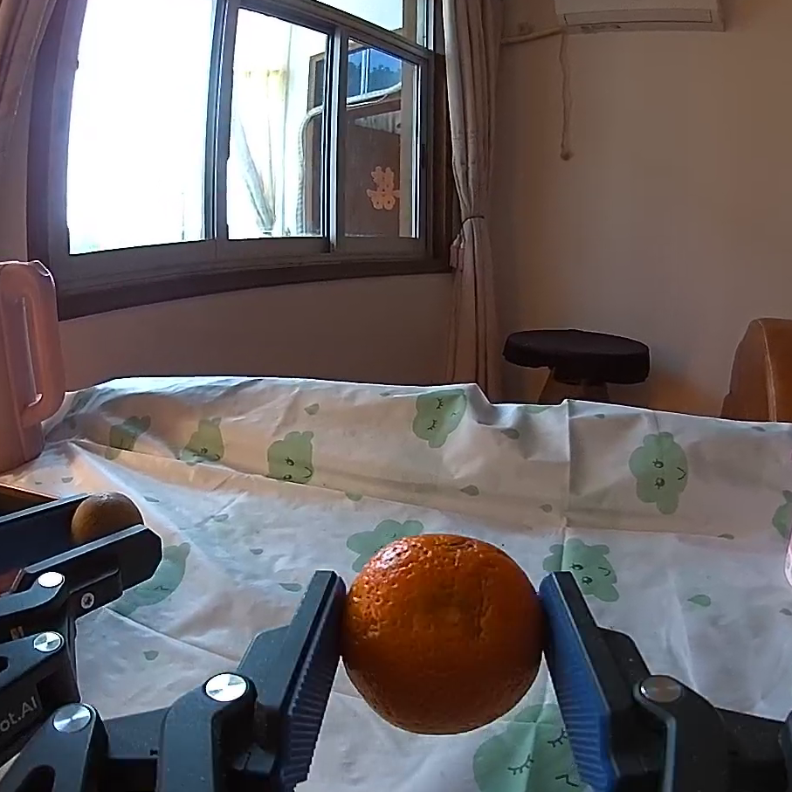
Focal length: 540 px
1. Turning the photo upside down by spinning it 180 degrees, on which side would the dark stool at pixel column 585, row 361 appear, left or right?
Left.
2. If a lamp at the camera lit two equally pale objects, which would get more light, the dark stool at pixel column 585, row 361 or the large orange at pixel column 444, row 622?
The large orange.
